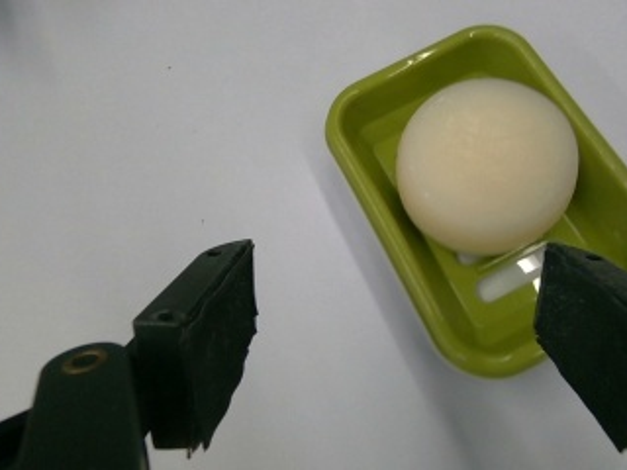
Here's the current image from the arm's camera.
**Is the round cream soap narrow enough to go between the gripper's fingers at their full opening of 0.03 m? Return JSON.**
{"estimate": false}

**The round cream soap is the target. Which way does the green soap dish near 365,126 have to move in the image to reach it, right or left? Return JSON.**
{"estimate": "right"}

